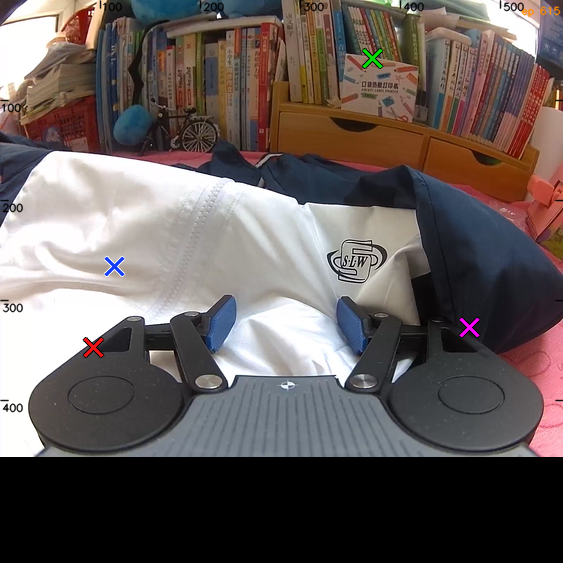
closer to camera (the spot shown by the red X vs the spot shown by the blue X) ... spot shown by the red X
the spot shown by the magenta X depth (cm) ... 7.8
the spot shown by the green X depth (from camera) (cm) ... 30.4
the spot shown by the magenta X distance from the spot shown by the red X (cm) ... 12.9
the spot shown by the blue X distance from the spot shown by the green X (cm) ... 40.3
